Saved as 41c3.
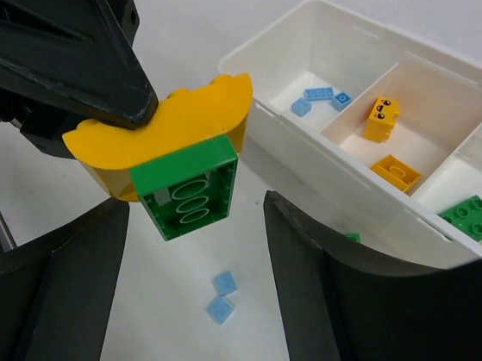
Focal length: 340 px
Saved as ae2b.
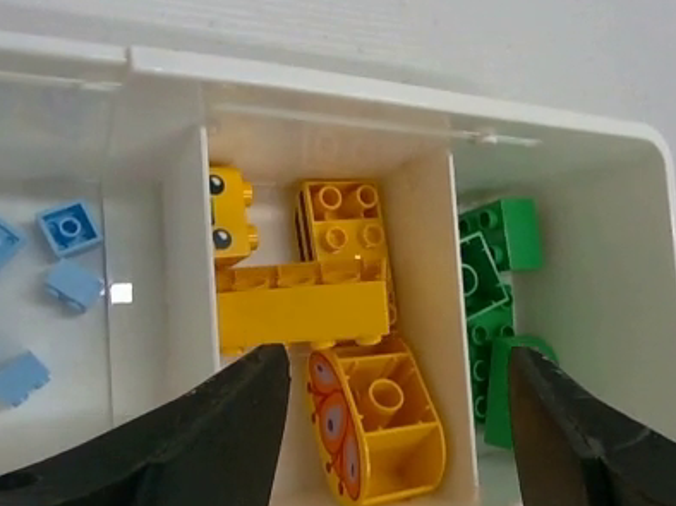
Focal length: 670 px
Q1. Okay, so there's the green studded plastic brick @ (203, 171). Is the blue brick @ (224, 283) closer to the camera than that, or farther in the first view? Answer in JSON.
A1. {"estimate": "farther"}

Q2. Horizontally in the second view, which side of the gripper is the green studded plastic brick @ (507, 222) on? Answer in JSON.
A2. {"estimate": "right"}

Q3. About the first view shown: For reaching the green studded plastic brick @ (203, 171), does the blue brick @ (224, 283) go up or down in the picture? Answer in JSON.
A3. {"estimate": "up"}

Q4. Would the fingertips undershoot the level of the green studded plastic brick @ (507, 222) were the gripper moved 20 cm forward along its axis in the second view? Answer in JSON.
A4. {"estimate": false}

